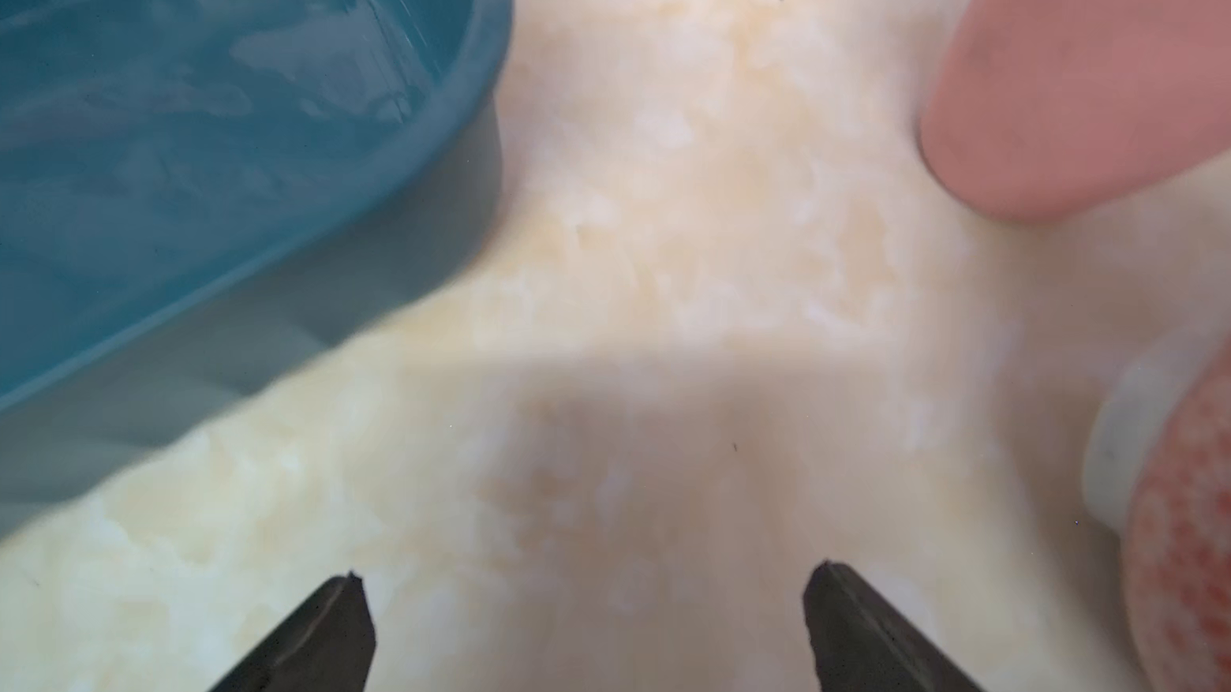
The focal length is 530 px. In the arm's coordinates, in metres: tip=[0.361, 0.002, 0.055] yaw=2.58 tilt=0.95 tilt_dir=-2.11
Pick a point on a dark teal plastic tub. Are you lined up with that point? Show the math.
Dark teal plastic tub: at (178, 50)
Spot straight below the gripper: (598, 604)
Error right in the image ≈ -0.156 m
Error up in the image ≈ 0.170 m
Image right, in the arm's axes = (cos(yaw), sin(yaw)) = (cos(2.58), sin(2.58)) = (-0.846, 0.533)
Image up, in the arm's axes = (-sin(yaw), cos(yaw)) = (-0.533, -0.846)
Move = error right × image right + error up × image up = -0.156 × (-0.846, 0.533) + 0.170 × (-0.533, -0.846) = (0.041, -0.227) m
New position = tip + move = (0.361, 0.002) + (0.041, -0.227) = (0.402, -0.225) m
Distance to move = √(0.041² + (-0.227)²) = 0.231 m
Lined up (within 0.02 m)? 0.231 ≥ 0.02, so no
